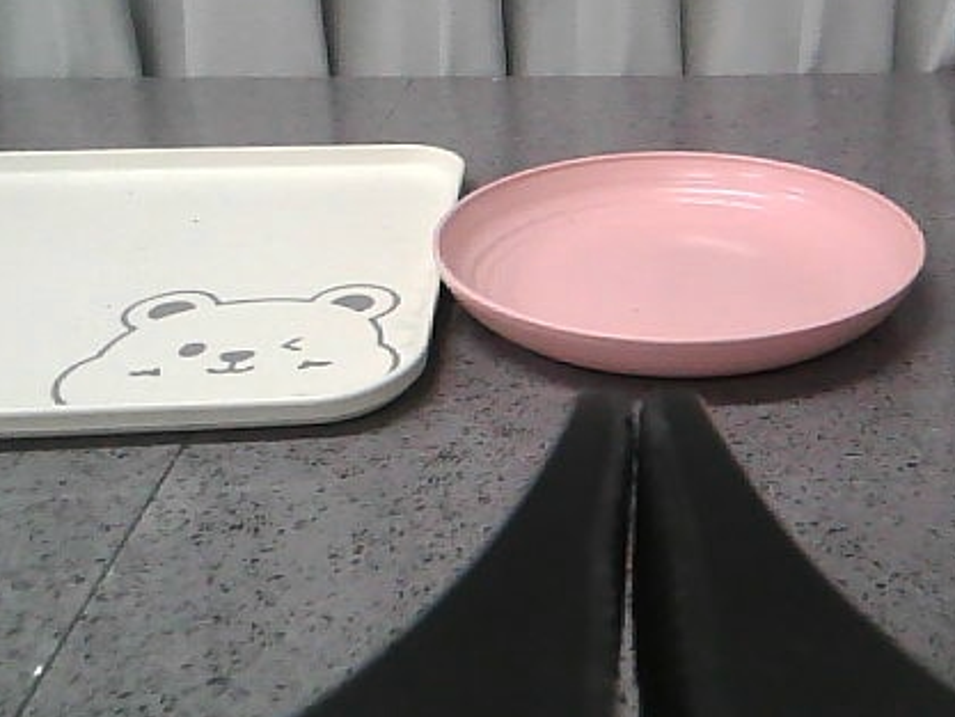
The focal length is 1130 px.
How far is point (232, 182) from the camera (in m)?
0.584
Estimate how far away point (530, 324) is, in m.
0.385
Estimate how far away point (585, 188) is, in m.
0.539
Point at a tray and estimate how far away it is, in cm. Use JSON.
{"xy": [106, 287], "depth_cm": 46.5}
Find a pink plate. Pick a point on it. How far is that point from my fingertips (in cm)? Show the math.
Where the fingertips would meet: at (639, 476), depth ≈ 12.0 cm
Pink plate: at (663, 264), depth ≈ 48.5 cm
Forward = object depth − fingertip depth = 48.5 − 12.0 = 36.5 cm
Right of the fingertips ≈ 1.0 cm
Down from the fingertips ≈ 0.1 cm
Distance = √(forward² + right² + down²) = √(36.5² + 1.0² + 0.1²) = 36.5 cm
